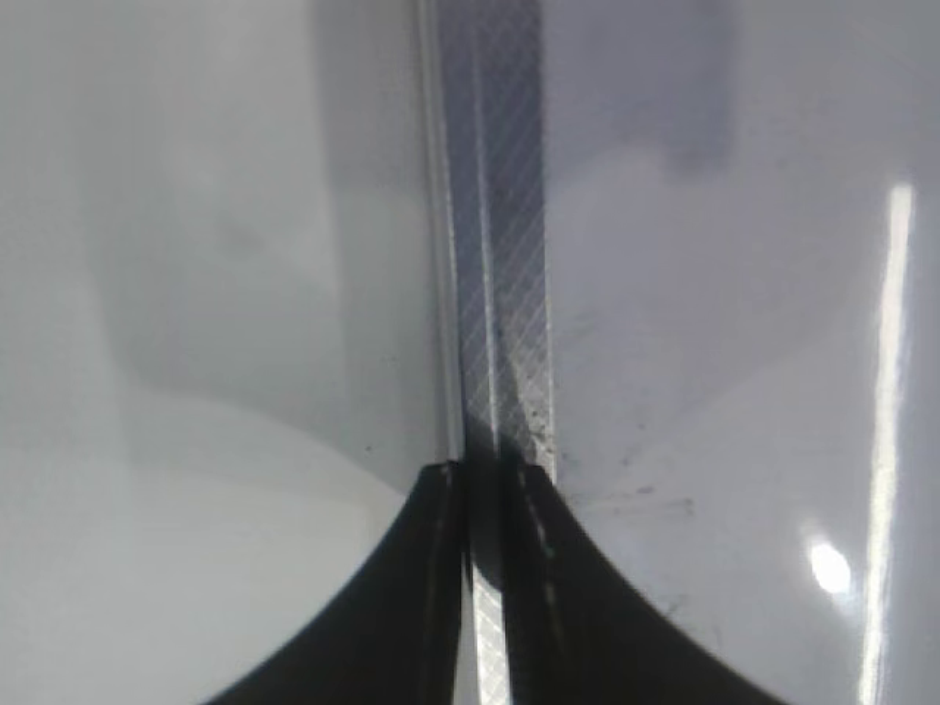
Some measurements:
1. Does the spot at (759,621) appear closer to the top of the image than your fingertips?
No.
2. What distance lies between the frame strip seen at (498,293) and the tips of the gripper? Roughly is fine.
4 centimeters.
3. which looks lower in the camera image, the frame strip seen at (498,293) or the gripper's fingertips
The gripper's fingertips.
